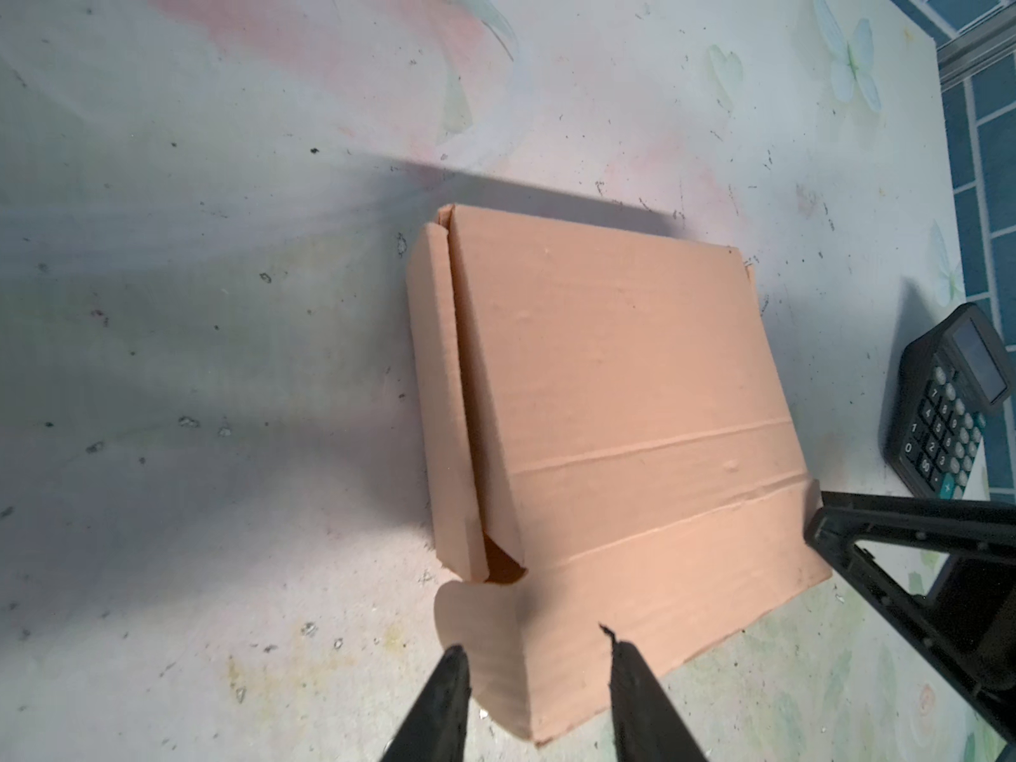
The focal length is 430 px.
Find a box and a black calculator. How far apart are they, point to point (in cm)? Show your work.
Box: pixel (623, 490), depth ≈ 13.3 cm
Black calculator: pixel (957, 374), depth ≈ 37.0 cm
Gap across the image ≈ 34.2 cm
Depth gap = 37.0 - 13.3 = 23.7 cm
Total distance = sqrt(gap across the image^2 + depth gap^2) = sqrt(34.2^2 + 23.7^2) = 41.6 cm
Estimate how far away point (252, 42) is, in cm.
14.5
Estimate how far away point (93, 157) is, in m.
0.123
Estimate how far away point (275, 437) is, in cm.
14.0
